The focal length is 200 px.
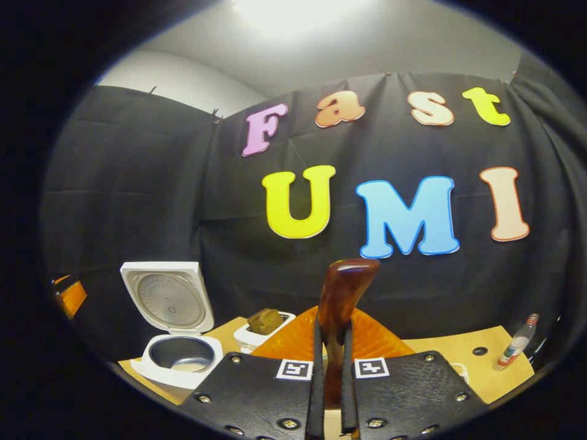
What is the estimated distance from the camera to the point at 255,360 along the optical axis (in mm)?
65

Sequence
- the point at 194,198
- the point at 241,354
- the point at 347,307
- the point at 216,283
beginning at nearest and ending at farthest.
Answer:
the point at 241,354 < the point at 347,307 < the point at 216,283 < the point at 194,198

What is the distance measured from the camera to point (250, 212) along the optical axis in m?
0.98

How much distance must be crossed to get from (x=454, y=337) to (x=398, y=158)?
0.81 meters

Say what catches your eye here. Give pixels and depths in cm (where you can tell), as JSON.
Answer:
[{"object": "small bottle", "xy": [515, 348]}, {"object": "cooker", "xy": [179, 360]}, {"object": "wooden spoon", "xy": [344, 286], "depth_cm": 8.7}]

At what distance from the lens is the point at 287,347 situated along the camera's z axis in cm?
8.3

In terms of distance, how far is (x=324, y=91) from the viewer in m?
0.84

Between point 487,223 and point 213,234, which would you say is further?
point 213,234

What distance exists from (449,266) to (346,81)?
3.645ft

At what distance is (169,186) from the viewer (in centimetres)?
112.2

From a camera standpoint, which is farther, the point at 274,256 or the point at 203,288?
the point at 274,256

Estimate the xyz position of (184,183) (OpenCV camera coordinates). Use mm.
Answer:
(-795, -295, 1236)

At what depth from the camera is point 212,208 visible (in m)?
1.15

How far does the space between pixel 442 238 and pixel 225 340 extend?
3.135ft

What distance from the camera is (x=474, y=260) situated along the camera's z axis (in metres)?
0.45

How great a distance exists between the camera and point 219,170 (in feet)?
3.82

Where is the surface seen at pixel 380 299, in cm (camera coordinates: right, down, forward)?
(30.8, 33.4, 61.4)

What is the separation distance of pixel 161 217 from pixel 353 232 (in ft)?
3.79
